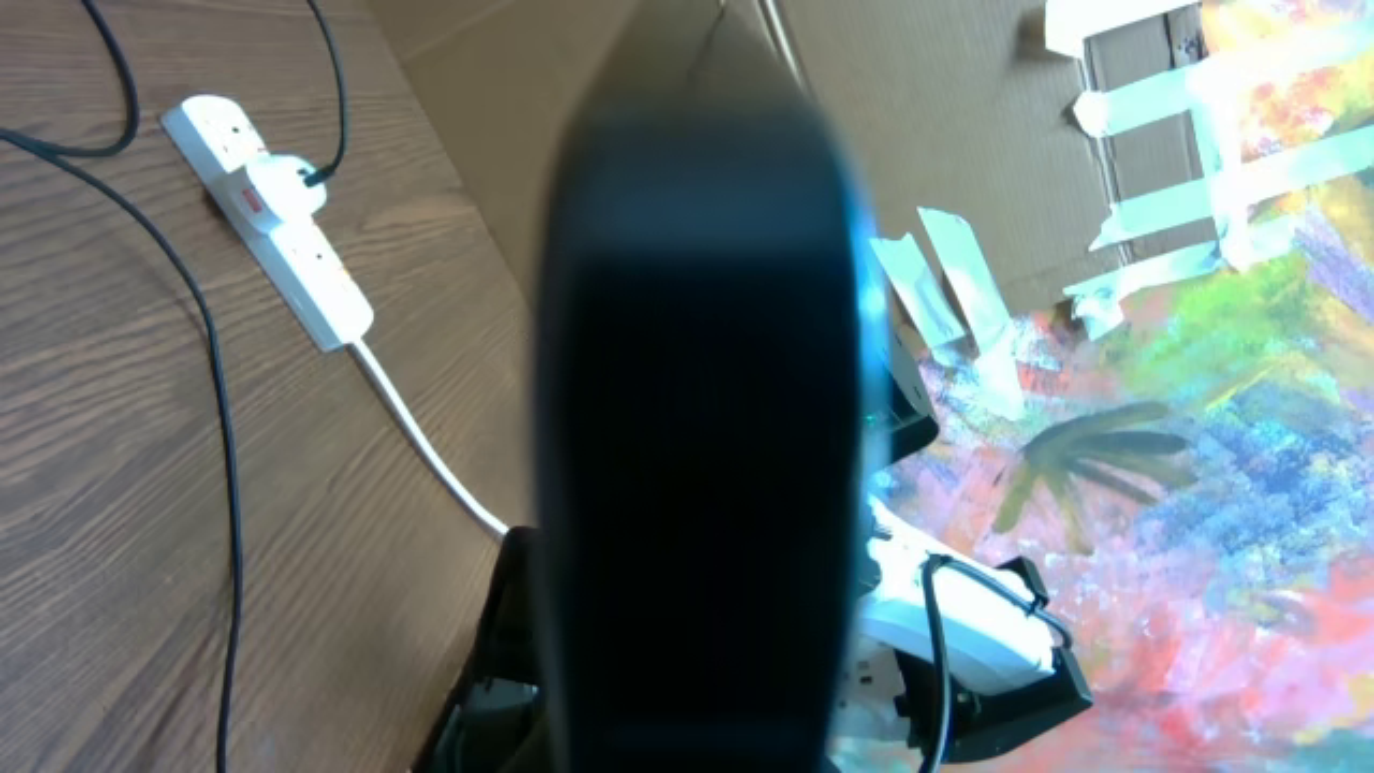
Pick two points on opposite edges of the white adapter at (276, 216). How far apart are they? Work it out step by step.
Actual size: about 6.9 cm
Endpoints: (244, 239), (320, 187)
Size in pixels = sqrt((320 - 244)^2 + (239 - 187)^2) = 92 px
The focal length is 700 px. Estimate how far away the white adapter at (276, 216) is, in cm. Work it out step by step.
Depth = focal length * actual size / size in pixels = 700 * 6.9 / 92 = 52.5 cm
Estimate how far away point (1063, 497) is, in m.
1.059
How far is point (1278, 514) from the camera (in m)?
1.039
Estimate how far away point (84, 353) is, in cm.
40.1
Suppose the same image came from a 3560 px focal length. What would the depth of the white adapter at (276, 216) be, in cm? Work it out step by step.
Depth = focal length * actual size / size in pixels = 3560 * 6.9 / 92 = 267.0 cm
